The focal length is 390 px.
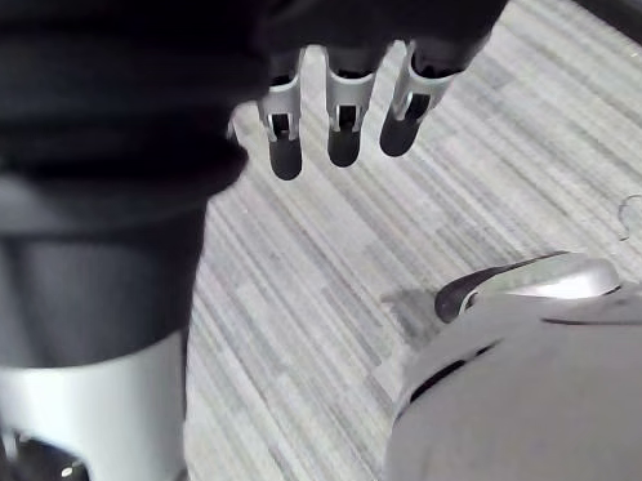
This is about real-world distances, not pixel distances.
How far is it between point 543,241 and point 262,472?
57.5 cm

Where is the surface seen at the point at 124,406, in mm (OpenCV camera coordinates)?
(-38, 32, 72)

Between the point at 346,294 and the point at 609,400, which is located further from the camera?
the point at 346,294

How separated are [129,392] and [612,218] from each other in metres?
0.664

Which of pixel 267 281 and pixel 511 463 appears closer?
pixel 511 463

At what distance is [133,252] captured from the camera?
6.2 centimetres

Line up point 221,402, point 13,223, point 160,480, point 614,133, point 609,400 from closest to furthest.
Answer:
point 13,223 < point 160,480 < point 609,400 < point 614,133 < point 221,402

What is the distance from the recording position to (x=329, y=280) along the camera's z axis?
671mm

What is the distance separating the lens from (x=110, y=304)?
64 mm

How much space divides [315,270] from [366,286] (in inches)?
3.74

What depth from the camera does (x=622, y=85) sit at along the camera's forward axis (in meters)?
0.597

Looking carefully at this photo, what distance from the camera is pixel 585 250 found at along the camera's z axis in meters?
0.568

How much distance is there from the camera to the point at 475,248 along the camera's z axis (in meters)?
0.611

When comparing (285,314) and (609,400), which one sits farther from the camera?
(285,314)

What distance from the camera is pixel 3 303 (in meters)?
0.058

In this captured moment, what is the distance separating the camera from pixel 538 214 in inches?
23.42

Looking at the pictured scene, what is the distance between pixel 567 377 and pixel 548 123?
1.825 ft

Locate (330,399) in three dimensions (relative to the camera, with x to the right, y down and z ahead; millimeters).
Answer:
(15, 261, 632)

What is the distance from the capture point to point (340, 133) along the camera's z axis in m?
0.173

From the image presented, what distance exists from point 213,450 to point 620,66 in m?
0.892

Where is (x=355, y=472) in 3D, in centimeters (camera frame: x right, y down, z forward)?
(5.3, 36.4, 60.1)

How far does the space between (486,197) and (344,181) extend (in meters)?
0.229

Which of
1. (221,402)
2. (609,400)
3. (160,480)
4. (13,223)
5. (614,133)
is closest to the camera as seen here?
(13,223)
